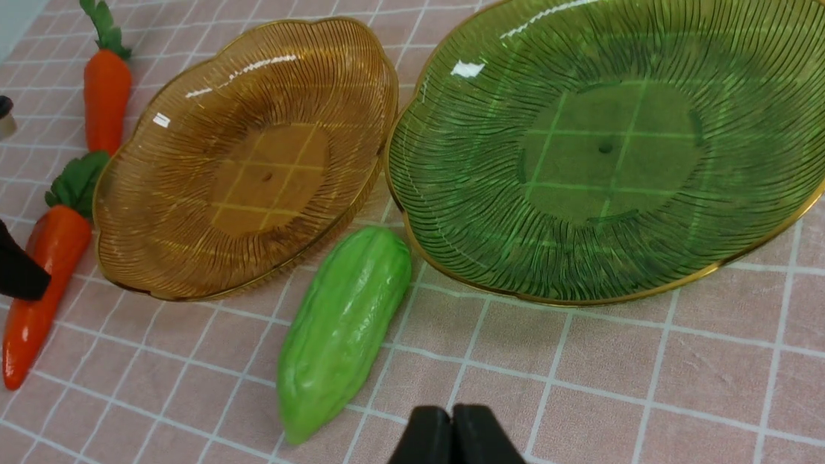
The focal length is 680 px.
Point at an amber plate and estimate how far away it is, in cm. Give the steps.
Position in the image: (239, 176)
Endpoints: (97, 259), (393, 70)
Size in the image = sqrt((393 - 97)^2 + (259 - 70)^2) = 351 px
Actual size ≈ 24.9 cm
Distance = focal length * actual size / size in the image = 680 * 24.9 / 351 = 48.2 cm
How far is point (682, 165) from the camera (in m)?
0.375
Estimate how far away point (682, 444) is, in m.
0.303
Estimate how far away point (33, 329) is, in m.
0.505
